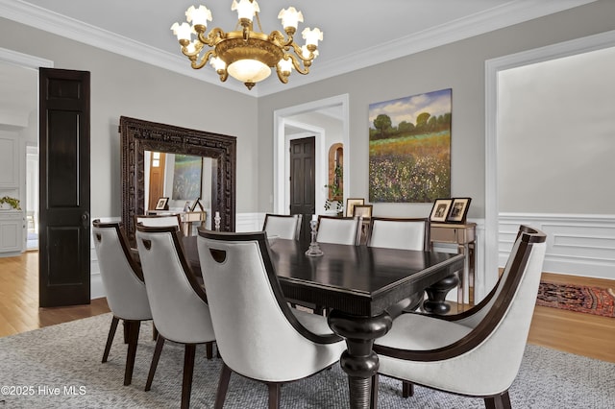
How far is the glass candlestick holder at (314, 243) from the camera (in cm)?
220.7
